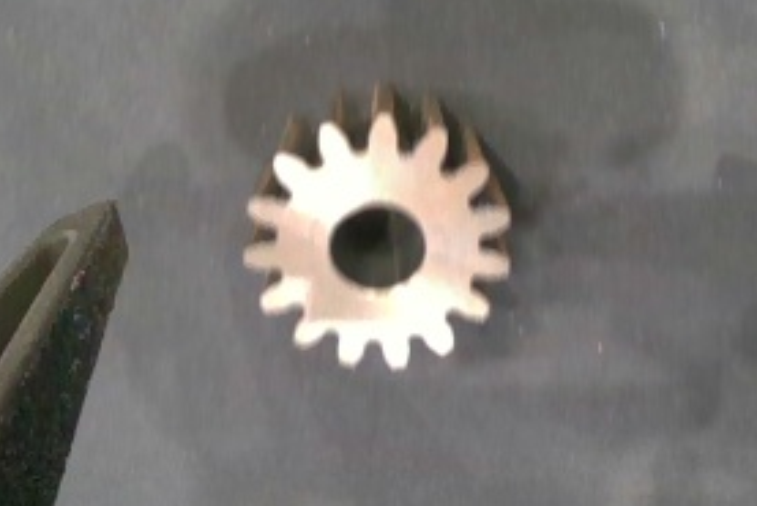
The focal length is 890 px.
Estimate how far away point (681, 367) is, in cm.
17.8
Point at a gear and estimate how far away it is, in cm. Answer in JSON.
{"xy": [381, 192], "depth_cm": 13.5}
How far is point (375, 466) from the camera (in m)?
0.19
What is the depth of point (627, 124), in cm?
15.7
